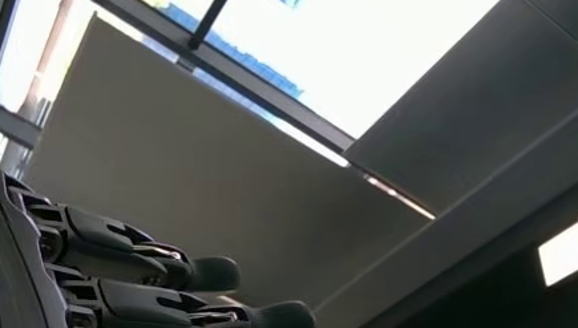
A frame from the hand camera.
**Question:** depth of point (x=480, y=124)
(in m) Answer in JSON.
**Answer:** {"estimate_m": 3.064}

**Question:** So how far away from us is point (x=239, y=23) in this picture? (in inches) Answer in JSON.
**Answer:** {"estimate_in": 119.3}

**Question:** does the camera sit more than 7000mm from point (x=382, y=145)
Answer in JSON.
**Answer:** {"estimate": false}

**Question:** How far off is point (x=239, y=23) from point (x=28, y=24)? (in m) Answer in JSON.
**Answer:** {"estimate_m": 1.149}

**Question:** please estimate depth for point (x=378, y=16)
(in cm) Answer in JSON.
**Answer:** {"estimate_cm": 293.9}

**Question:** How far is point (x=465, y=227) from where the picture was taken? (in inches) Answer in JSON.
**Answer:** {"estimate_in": 132.4}

